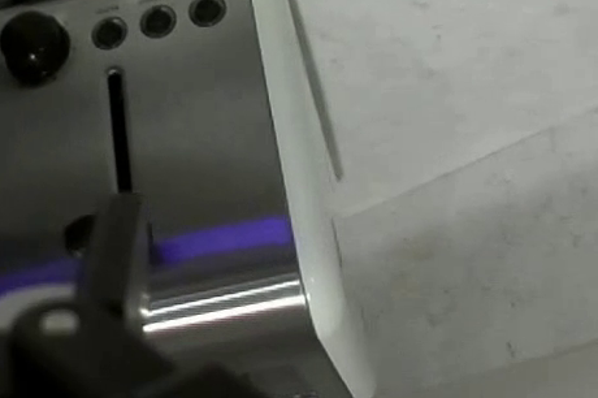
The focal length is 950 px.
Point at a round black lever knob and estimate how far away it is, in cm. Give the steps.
Position in the image: (33, 34)
Opposite edges: (7, 20), (58, 71)
Apparent size = √((58 − 7)² + (71 − 20)²) = 72 px
True size ≈ 3.1 cm
Depth = focal length × true size / apparent size = 950 × 3.1 / 72 = 40.9 cm
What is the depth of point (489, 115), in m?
0.67
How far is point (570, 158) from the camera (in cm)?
69.2
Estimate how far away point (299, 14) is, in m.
0.52
